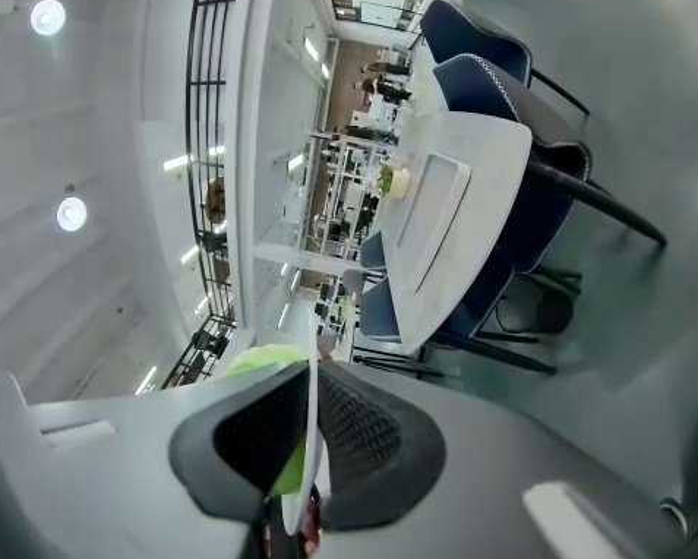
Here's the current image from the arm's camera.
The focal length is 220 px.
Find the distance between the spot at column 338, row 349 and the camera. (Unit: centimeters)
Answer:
Estimated at 179.9 cm.
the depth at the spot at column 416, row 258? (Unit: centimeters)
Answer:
Roughly 72.6 cm.
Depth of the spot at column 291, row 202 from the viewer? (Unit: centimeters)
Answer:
It's roughly 343.9 cm from the lens.
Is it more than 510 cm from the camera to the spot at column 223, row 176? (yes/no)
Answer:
No.
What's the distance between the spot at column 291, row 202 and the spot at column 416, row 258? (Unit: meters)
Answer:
About 3.189 m apart.
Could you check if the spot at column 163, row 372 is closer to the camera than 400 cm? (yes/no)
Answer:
No.
